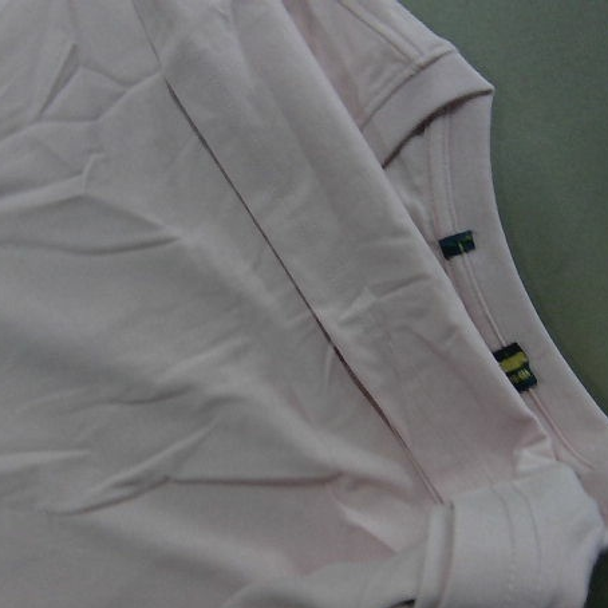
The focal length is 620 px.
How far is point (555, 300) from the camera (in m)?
0.223
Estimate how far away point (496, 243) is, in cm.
22.8
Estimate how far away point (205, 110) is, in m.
0.251
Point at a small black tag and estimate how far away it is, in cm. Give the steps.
Location: (456, 244)
Edge pixels: (442, 250), (472, 238)
Size in the image = √((472 - 442)² + (250 - 238)²) = 32 px
True size ≈ 1.2 cm
Depth = focal length × true size / size in the image = 620 × 1.2 / 32 = 23.2 cm
